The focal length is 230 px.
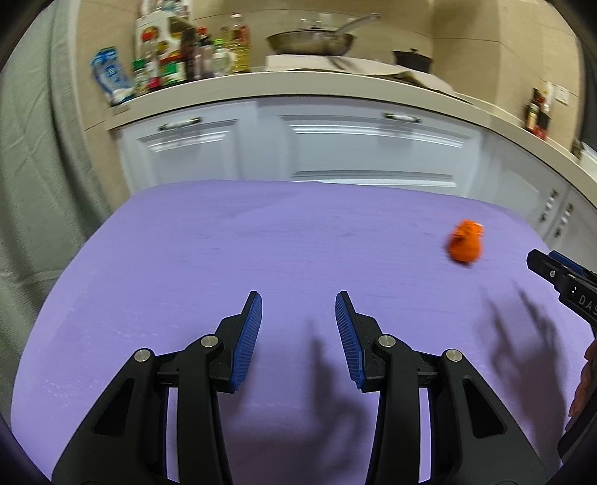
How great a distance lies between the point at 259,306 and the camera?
0.115 m

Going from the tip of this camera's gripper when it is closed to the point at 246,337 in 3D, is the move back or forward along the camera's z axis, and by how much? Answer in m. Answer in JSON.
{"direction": "back", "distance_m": 0.044}

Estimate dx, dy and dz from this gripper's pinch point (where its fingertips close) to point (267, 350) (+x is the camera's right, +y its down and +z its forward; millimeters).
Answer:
(-24, 45, 23)

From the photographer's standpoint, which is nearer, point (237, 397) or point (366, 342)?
point (366, 342)

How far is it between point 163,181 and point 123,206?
278 millimetres

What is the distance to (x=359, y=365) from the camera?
69 millimetres

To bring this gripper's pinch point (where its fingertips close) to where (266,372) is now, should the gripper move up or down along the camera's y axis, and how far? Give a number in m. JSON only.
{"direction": "down", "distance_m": 0.056}

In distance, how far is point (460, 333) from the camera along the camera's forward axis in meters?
0.154

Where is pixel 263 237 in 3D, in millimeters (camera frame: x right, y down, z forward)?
(-40, -5, 250)

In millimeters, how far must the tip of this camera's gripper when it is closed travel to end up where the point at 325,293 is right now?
69

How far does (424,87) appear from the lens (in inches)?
20.07

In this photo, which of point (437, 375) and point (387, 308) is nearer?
point (437, 375)

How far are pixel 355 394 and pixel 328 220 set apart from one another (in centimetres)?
19.5

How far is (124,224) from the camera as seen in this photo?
10.69 inches

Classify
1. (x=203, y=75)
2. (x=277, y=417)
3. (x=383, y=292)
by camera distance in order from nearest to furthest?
(x=277, y=417)
(x=383, y=292)
(x=203, y=75)

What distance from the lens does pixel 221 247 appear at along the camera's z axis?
0.776ft

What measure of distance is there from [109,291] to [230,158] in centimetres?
46.8

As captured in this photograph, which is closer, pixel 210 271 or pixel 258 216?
pixel 210 271

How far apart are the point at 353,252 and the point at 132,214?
0.328 metres

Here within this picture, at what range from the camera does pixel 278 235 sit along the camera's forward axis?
9.94 inches

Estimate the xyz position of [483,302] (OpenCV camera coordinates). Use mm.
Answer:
(188, 62, 176)

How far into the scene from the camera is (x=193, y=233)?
9.99 inches

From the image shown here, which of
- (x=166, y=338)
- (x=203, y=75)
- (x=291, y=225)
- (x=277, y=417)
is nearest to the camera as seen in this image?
(x=277, y=417)

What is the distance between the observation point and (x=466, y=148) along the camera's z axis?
630mm

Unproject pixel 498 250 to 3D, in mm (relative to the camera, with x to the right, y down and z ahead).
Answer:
(276, 12, 233)

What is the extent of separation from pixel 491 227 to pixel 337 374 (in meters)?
0.328

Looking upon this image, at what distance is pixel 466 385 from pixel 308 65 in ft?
2.450
